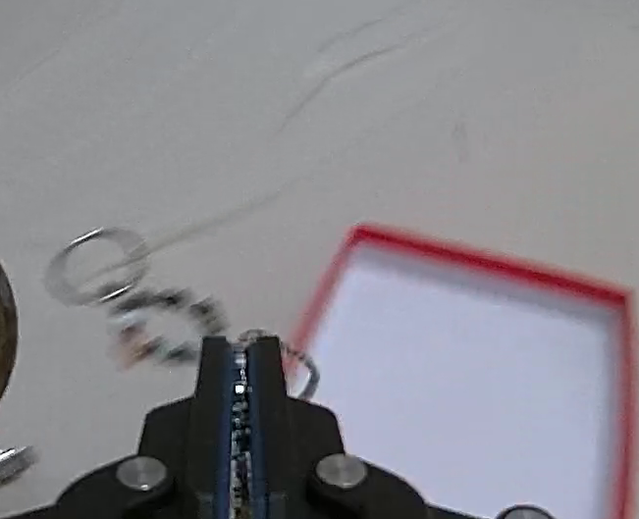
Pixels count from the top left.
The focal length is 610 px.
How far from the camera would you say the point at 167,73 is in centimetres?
63.2 cm.
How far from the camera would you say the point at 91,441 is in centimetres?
32.4 cm.
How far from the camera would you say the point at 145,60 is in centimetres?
65.1 cm.
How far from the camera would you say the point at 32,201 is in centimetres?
46.7 cm.
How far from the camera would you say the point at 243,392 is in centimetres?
10.9 cm.
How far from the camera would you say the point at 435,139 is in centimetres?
56.4 cm.
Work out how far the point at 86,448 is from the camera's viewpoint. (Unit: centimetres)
32.0 cm.
